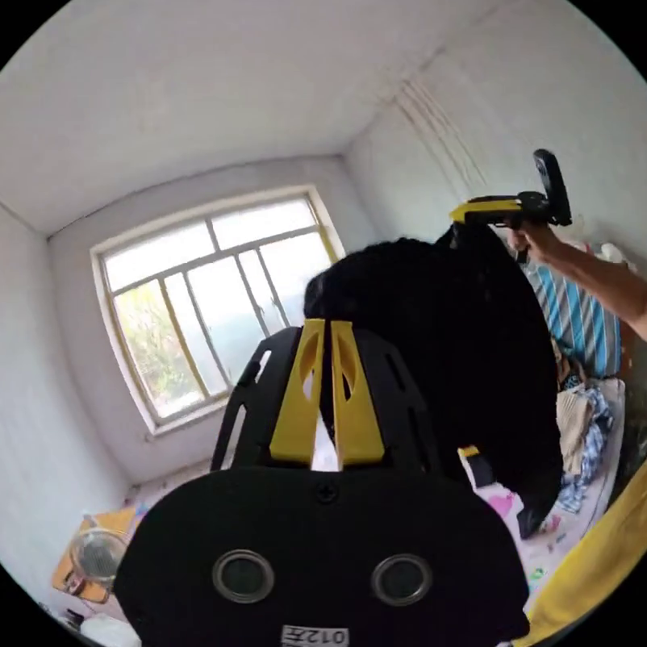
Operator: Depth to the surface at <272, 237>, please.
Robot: 2.391 meters.
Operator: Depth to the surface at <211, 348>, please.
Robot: 2.080 meters.
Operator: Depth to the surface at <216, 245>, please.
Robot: 2.179 meters.
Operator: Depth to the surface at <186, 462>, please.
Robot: 1.711 meters.
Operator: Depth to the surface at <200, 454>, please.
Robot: 1.775 meters.
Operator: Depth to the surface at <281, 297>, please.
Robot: 2.383 meters.
